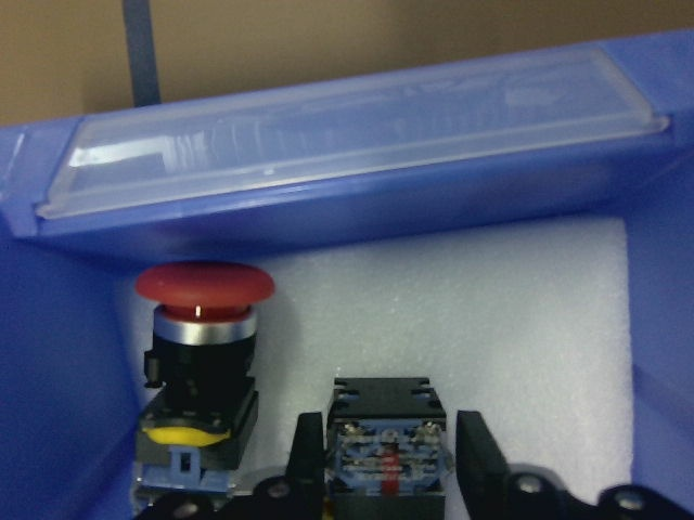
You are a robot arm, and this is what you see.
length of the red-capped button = 0.038 metres.
